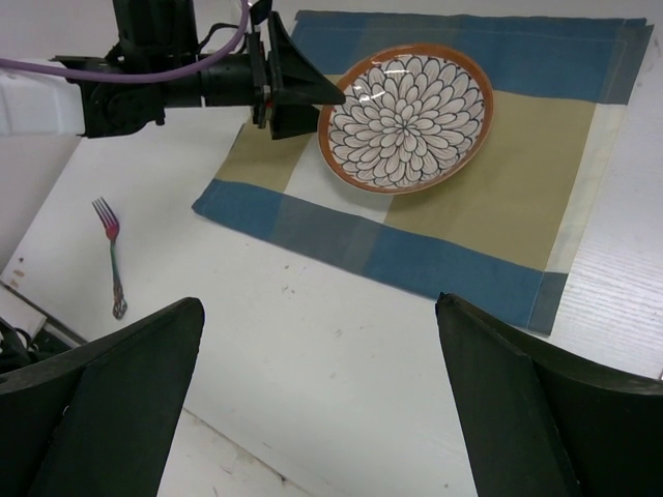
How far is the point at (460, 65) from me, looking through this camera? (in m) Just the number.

0.48

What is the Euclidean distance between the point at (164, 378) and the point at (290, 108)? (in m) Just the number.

0.44

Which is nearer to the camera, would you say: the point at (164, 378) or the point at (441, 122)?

point at (164, 378)

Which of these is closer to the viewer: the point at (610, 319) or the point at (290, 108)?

point at (610, 319)

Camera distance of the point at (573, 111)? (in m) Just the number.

0.44

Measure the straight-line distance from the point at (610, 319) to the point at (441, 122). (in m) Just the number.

0.27

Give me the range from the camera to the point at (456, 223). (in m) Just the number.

0.44

